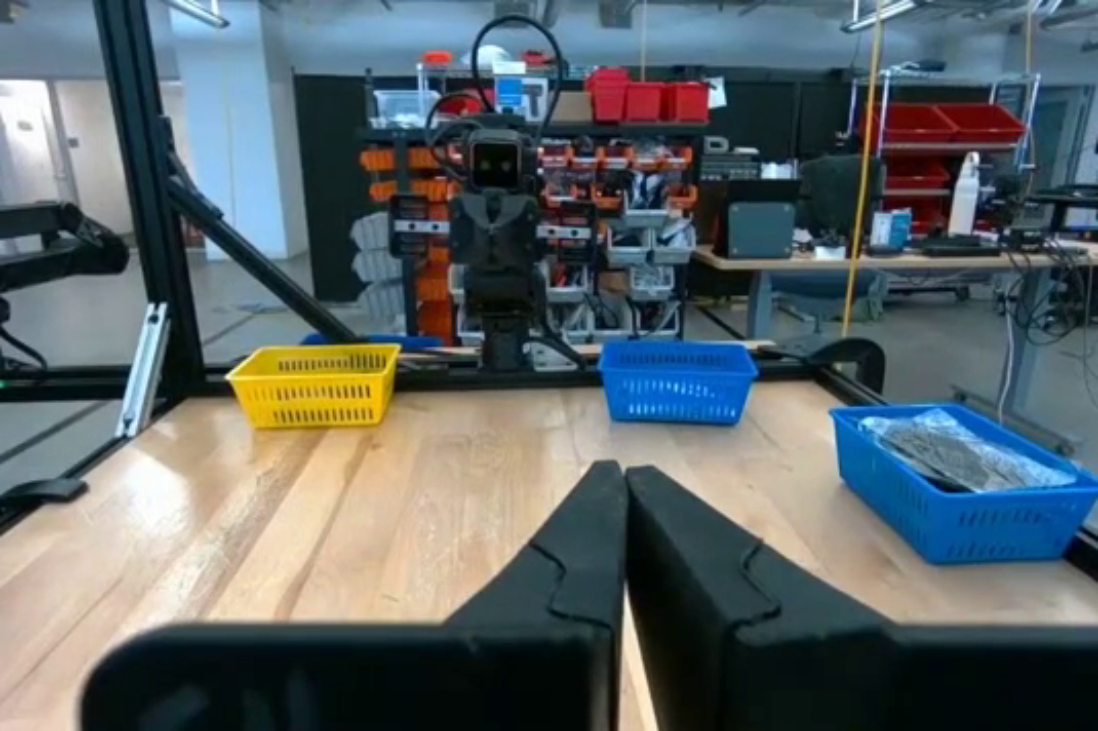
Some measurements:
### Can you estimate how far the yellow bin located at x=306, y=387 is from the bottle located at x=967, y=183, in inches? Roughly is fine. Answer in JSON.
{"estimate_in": 116}

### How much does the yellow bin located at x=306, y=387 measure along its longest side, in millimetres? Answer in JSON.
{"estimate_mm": 149}

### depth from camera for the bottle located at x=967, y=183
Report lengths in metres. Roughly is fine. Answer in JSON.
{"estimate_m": 2.72}

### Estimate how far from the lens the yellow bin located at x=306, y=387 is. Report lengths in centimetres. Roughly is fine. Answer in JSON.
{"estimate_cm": 64}

